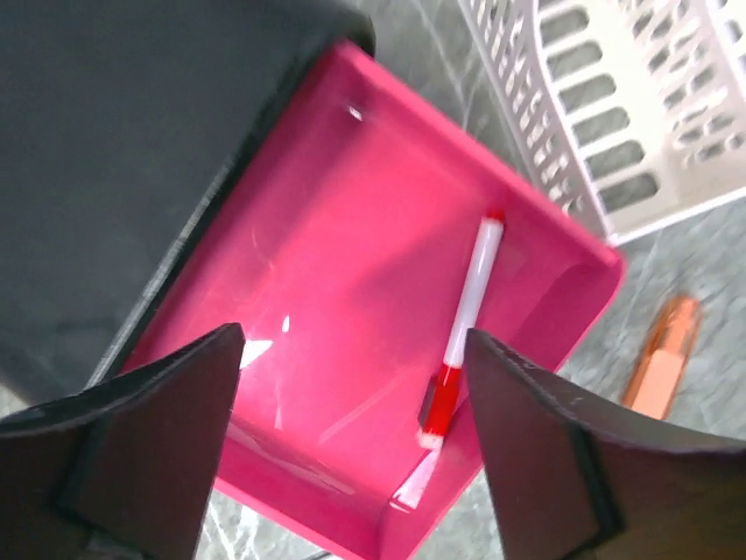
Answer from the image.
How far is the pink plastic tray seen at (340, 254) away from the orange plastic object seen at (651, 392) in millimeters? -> 228 mm
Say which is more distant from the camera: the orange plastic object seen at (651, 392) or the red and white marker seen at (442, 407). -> The orange plastic object
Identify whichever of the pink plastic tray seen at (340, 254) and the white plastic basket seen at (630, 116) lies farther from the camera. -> The white plastic basket
